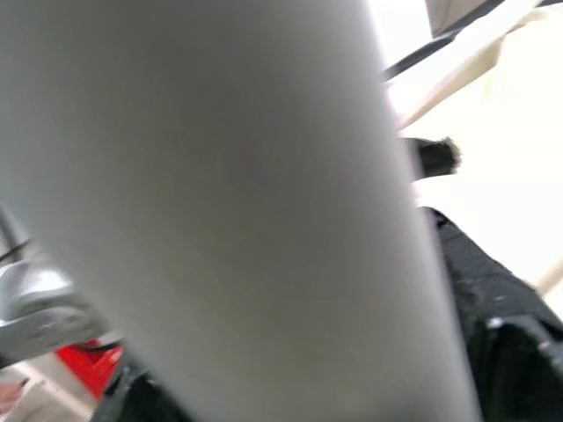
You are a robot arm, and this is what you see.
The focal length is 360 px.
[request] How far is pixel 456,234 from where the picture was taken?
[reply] 2.9 in
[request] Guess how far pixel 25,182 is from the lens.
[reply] 2.0 in
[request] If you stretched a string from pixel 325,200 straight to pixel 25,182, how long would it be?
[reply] 1.7 in
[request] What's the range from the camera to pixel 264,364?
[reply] 2.4 in
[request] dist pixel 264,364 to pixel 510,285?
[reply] 1.8 in
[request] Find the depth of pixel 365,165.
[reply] 2.1 in
